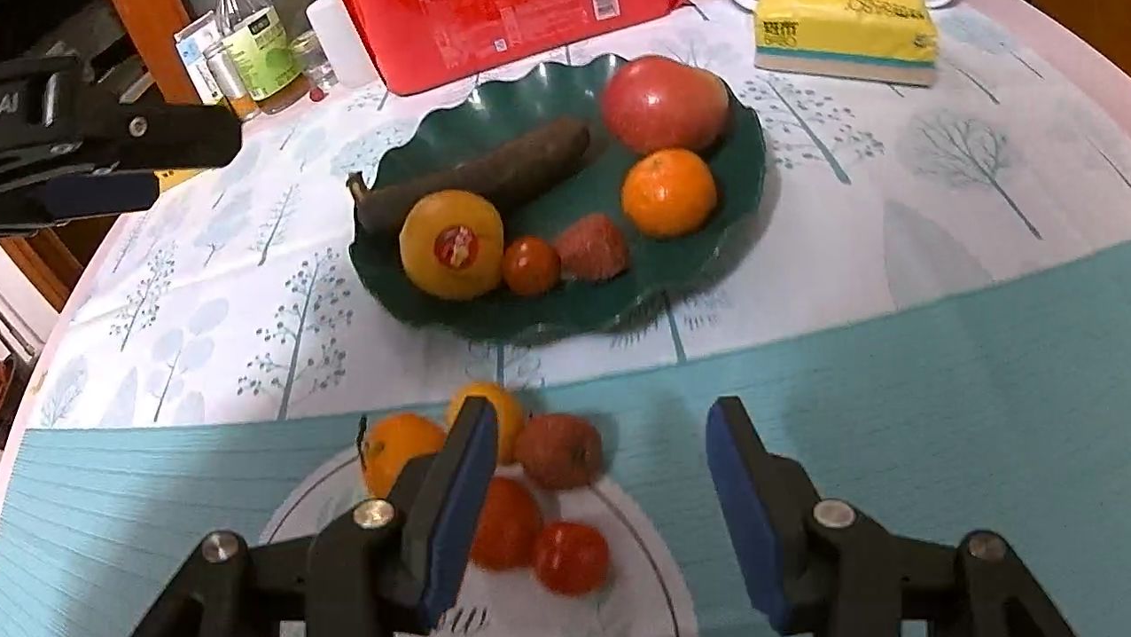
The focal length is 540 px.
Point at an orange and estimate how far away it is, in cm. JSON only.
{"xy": [670, 192], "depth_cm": 24.8}
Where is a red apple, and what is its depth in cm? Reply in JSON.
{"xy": [660, 104], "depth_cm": 26.5}
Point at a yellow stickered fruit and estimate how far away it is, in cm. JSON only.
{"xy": [454, 236], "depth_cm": 23.9}
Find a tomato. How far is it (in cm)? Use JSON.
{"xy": [572, 552], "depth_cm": 16.0}
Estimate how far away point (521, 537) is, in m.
0.168
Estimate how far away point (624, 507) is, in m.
0.189
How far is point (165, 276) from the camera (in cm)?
37.2
